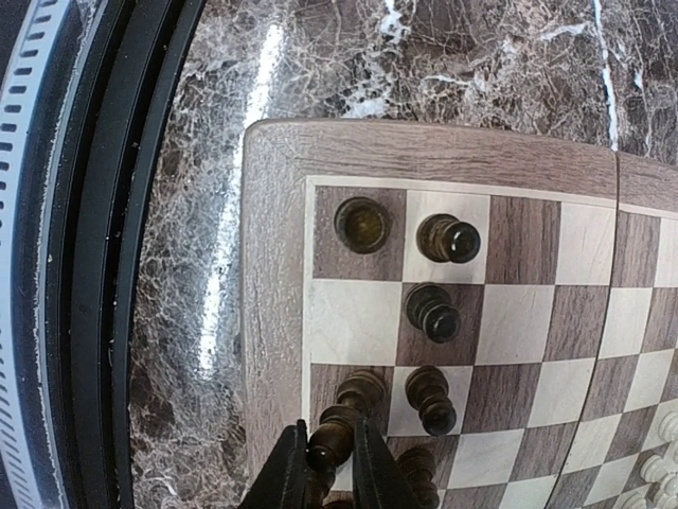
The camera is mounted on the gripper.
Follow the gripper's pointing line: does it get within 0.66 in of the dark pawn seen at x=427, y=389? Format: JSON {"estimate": false}
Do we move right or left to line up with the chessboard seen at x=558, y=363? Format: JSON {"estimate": "right"}
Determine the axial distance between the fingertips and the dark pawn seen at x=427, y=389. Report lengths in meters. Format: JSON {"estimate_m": 0.020}
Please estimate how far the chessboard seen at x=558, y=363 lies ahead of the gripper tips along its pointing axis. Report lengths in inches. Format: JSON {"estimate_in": 1.1}
